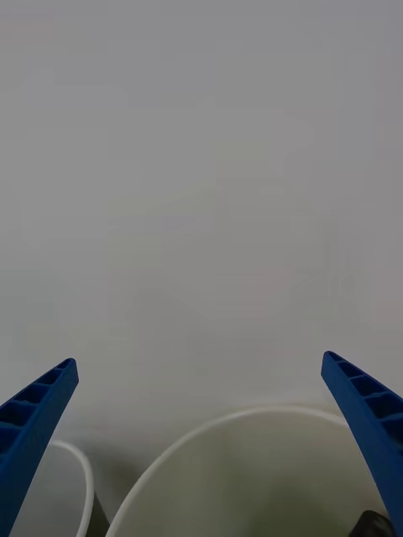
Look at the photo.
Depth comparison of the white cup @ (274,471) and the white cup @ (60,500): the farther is the white cup @ (60,500).
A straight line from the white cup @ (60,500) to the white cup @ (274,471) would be 216 mm long.
